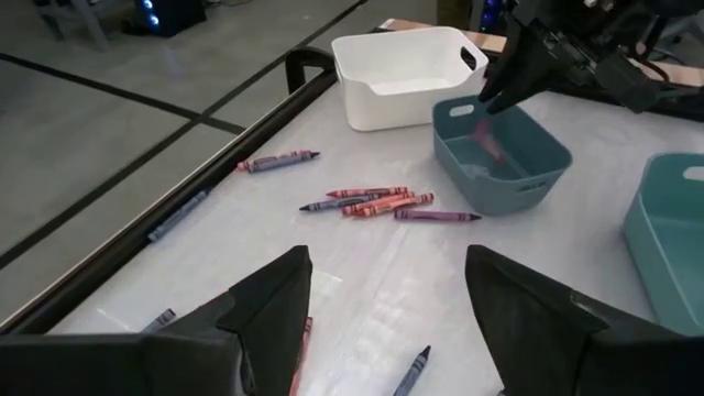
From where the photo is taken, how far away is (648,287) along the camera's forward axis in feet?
1.02

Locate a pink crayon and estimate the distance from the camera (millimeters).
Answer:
(485, 139), 473 millimeters

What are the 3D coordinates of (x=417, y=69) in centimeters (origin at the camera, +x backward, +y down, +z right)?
(-56.7, -21.0, 9.9)

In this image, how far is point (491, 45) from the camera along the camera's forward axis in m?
0.68

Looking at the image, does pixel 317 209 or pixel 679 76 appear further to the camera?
pixel 679 76

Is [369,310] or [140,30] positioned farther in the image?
[140,30]

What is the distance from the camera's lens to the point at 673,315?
0.894 ft

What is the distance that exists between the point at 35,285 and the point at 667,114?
1.80 metres

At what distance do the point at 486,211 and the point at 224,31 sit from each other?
10.367 feet

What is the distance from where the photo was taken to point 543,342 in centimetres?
6.9

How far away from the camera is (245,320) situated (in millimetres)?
63

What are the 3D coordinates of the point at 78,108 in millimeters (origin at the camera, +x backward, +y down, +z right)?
(-2133, -564, -1676)

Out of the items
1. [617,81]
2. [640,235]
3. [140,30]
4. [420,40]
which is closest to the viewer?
[617,81]

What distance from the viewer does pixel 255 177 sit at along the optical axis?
1.452 ft

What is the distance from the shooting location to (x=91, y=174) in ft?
5.50

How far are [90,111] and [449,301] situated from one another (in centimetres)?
252.5

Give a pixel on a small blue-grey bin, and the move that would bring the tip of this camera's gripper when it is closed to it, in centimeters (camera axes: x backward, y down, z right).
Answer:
(531,166), offset (-30.5, -6.0, 19.6)

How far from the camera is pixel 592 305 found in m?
0.07

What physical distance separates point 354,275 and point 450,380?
0.395ft
